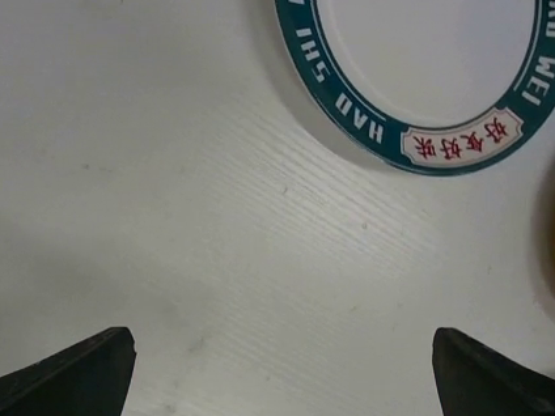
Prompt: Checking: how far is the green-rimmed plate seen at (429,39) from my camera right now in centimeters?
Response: 26.5 centimetres

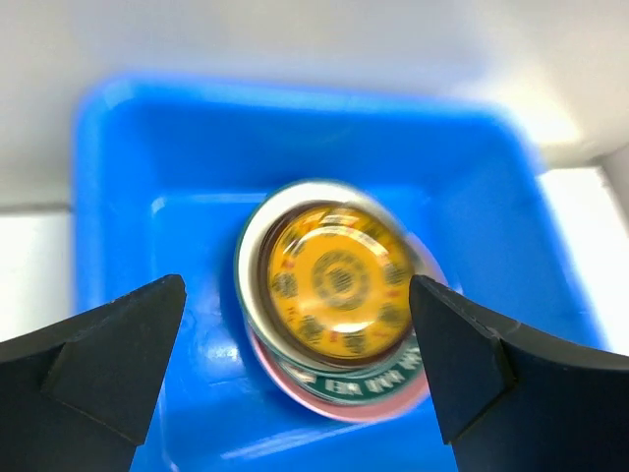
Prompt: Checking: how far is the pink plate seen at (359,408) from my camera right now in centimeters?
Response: 32.2 centimetres

